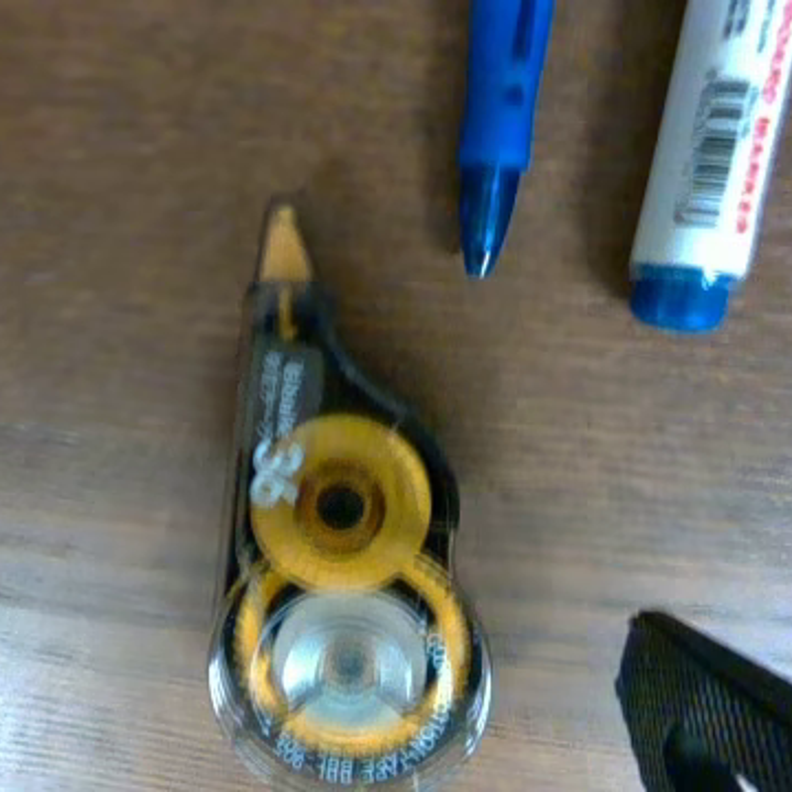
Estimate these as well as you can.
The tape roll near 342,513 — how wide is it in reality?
1.1 in.
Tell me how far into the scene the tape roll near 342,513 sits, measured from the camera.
4.5 in.
